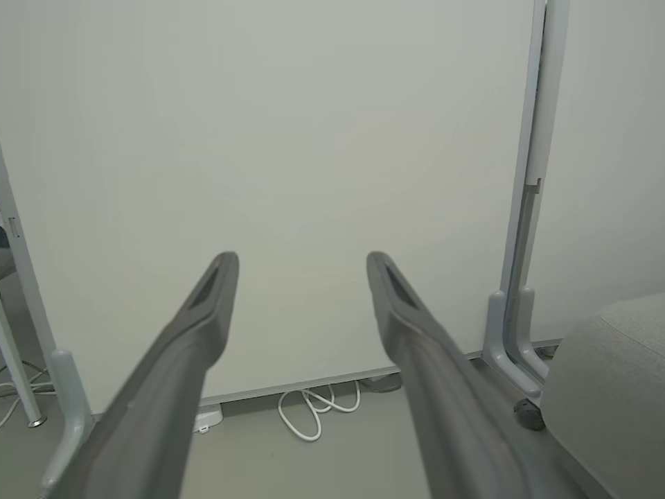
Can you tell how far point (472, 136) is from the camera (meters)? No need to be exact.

0.68 meters

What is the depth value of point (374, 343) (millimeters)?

789 millimeters

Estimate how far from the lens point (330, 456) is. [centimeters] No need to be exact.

69 centimeters

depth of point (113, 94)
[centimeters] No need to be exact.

51 centimeters

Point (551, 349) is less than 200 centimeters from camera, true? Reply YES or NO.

YES

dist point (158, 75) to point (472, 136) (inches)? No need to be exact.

23 inches

